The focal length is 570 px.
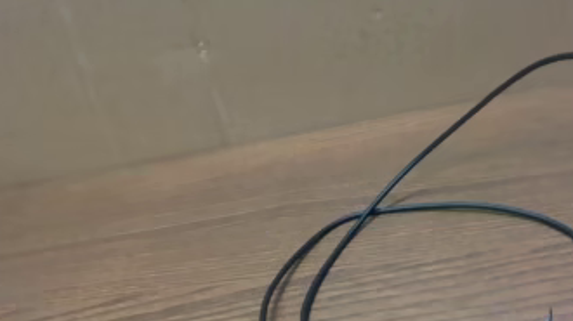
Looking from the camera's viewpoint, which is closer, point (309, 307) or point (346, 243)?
point (309, 307)

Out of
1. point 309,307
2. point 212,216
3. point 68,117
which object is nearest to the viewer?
point 309,307

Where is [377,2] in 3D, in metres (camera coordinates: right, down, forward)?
(0.093, -0.162, 0.580)

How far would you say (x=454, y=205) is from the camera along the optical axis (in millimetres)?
452

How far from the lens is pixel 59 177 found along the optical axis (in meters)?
0.711

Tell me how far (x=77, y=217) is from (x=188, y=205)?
134 mm

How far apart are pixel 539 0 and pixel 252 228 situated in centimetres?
36.2

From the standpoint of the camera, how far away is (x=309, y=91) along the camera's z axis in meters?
0.629

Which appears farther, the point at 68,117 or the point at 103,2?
the point at 68,117

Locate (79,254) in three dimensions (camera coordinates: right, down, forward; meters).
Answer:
(-0.198, 0.089, 0.527)

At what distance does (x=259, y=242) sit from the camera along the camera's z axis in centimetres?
47.3

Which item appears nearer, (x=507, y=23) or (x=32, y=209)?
(x=507, y=23)

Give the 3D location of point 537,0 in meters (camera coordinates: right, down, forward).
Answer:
(0.248, -0.159, 0.566)

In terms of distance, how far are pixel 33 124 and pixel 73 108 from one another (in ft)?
0.199

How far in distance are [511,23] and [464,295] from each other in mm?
331

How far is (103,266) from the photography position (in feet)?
1.634

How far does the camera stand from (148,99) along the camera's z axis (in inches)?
25.70

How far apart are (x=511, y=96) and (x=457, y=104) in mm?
54

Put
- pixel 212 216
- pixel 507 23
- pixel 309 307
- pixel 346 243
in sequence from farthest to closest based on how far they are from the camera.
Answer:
pixel 507 23 → pixel 212 216 → pixel 346 243 → pixel 309 307

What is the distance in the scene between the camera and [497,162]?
0.494m

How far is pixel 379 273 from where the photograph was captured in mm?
402

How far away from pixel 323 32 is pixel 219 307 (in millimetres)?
321

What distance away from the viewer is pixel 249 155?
0.631 m
